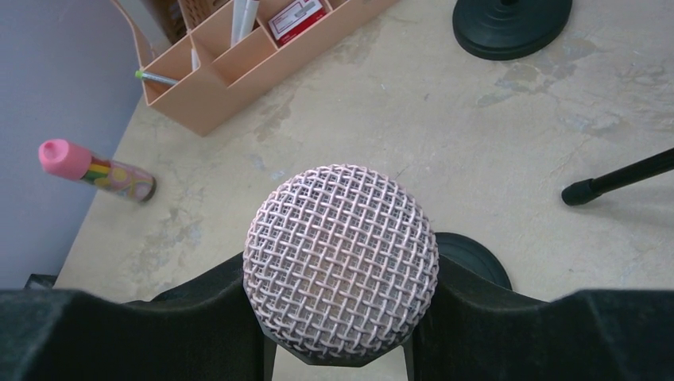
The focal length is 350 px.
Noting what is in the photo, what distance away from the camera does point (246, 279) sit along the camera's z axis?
3.25 inches

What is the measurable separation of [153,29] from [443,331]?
1.573 ft

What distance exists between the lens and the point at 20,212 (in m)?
0.490

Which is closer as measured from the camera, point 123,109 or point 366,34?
point 366,34

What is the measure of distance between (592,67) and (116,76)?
2.146 ft

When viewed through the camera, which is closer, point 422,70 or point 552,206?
point 552,206

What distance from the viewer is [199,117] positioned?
1.470 feet

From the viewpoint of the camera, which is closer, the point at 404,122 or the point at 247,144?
the point at 404,122

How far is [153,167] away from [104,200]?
10.5 cm

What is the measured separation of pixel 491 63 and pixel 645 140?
0.497ft

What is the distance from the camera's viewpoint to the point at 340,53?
0.433 metres

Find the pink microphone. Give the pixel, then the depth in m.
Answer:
[340,258], 0.063 m

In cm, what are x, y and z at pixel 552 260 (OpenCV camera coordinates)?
(17.3, 5.3, 28.3)

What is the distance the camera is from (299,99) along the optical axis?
436 mm

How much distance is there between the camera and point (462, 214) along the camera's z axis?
321mm

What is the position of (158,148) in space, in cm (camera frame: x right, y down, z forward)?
(-27.7, -7.2, 51.4)

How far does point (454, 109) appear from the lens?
0.354 meters

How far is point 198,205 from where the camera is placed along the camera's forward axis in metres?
0.450
